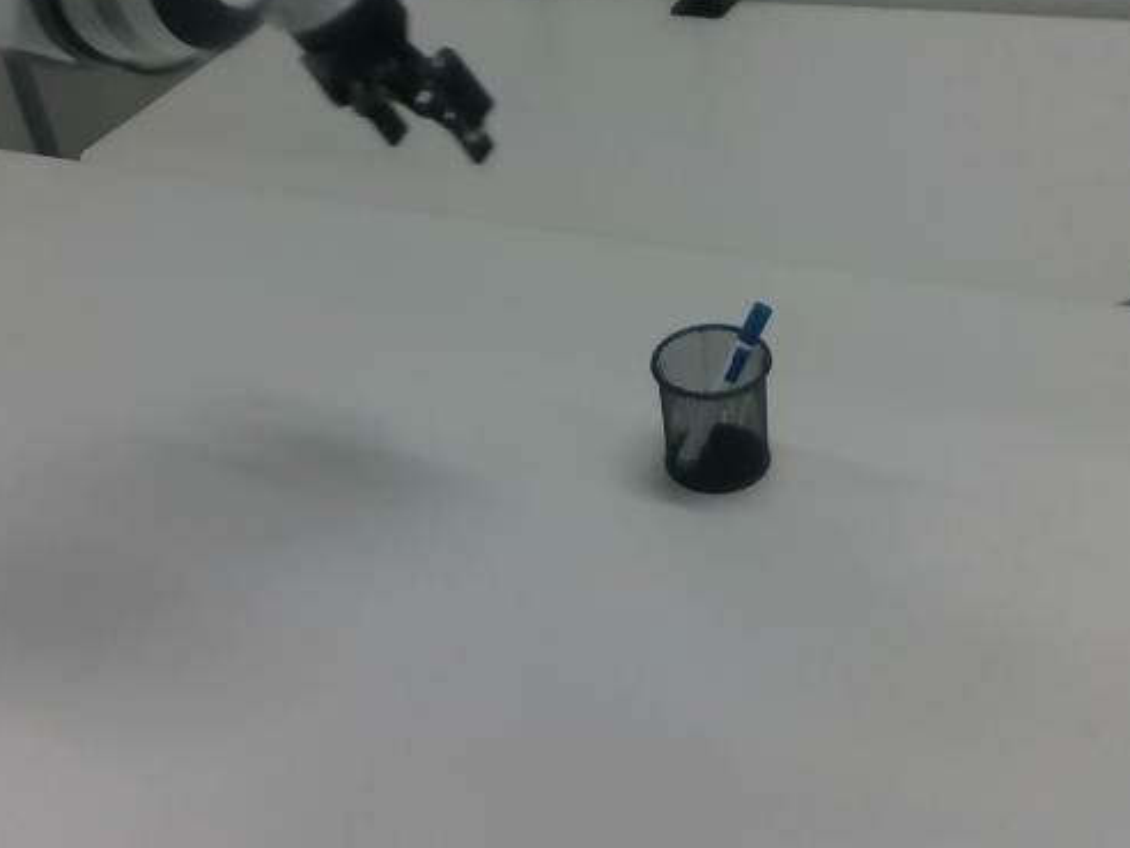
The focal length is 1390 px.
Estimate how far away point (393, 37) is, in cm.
93.4
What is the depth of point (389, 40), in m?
0.93
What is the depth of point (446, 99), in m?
0.94
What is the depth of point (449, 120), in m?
0.97
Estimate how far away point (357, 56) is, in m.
0.93
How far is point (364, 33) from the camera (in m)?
0.92
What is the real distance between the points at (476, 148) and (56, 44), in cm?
30.3
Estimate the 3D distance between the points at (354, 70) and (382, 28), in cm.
3.4
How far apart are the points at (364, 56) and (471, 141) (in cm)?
10.8
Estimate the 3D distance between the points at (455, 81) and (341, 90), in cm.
13.6
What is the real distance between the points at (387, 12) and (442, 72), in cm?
5.3
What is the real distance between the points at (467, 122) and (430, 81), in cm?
4.3
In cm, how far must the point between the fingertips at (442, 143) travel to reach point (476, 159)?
5.0
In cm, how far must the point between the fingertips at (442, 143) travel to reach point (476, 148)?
5.3
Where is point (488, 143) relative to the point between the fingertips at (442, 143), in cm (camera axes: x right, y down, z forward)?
3.5, 0.5, -4.2
